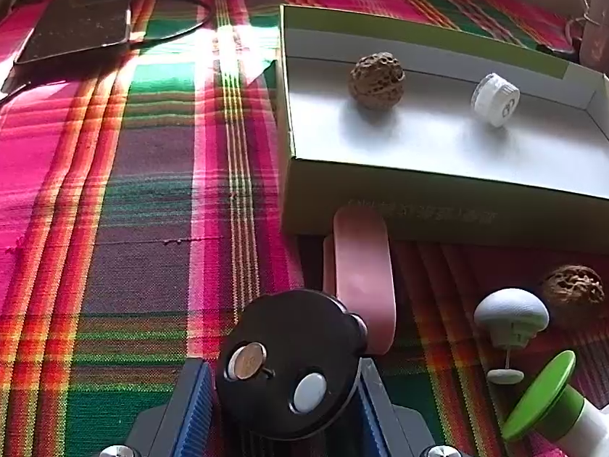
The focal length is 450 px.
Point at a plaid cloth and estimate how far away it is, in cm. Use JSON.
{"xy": [1, 307], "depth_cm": 13.5}
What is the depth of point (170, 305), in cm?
14.4
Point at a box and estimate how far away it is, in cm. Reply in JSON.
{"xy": [577, 172], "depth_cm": 21.5}
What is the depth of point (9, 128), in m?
0.20
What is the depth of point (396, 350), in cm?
13.9
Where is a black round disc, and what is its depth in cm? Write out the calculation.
Position in the image: (304, 329)
Endpoints: (265, 436), (313, 290)
Apparent size = √((313 - 265)² + (436 - 290)²) = 154 px
Actual size ≈ 3.9 cm
Depth = focal length · actual size / apparent size = 450 · 3.9 / 154 = 11.4 cm
